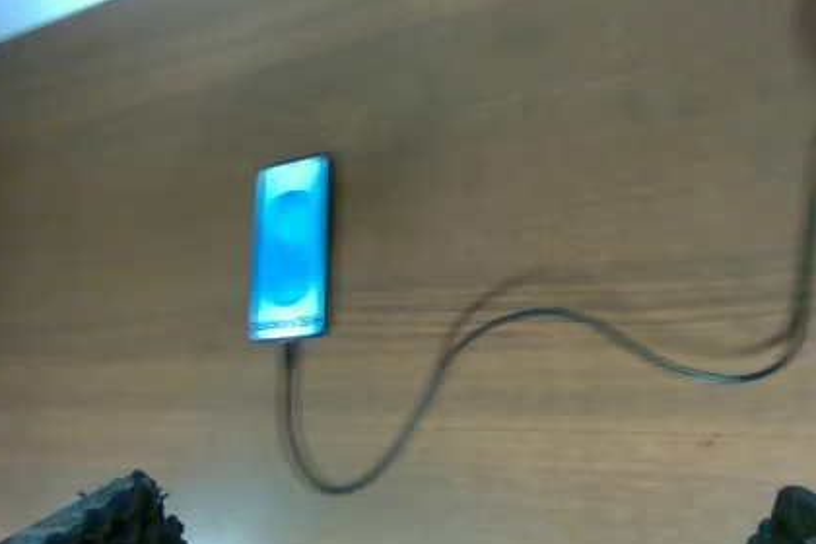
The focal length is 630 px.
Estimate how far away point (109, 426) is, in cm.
61.1
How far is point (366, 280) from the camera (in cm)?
52.1
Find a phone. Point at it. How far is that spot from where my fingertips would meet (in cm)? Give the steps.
Where the fingertips would meet: pixel (469, 513), depth ~ 9.5 cm
Phone: pixel (288, 313), depth ~ 53.4 cm
Forward = object depth - fingertip depth = 53.4 - 9.5 = 43.9 cm
Right of the fingertips ~ -15.4 cm
Down from the fingertips ~ -0.8 cm
Distance = sqrt(forward**2 + right**2 + down**2) = sqrt(43.9**2 + (-15.4)**2 + (-0.8)**2) = 46.5 cm
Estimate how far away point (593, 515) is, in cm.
41.4
